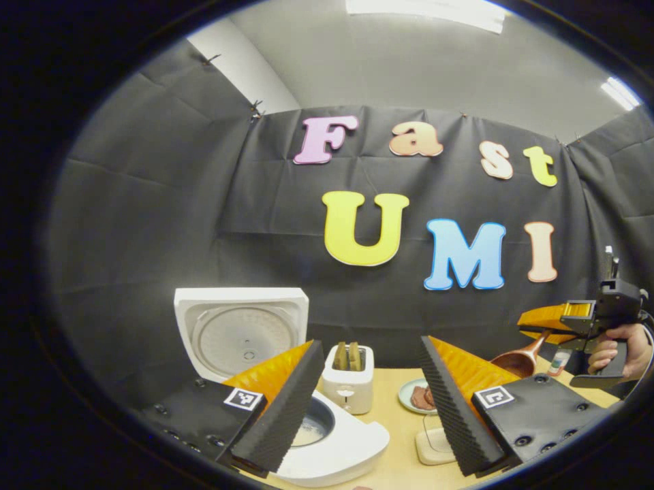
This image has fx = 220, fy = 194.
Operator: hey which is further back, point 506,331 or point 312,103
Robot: point 312,103
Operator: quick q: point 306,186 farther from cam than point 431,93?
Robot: no
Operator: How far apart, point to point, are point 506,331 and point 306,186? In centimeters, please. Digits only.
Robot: 113.8
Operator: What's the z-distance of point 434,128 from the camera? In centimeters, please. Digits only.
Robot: 82.1
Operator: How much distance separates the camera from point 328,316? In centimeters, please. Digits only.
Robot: 84.2
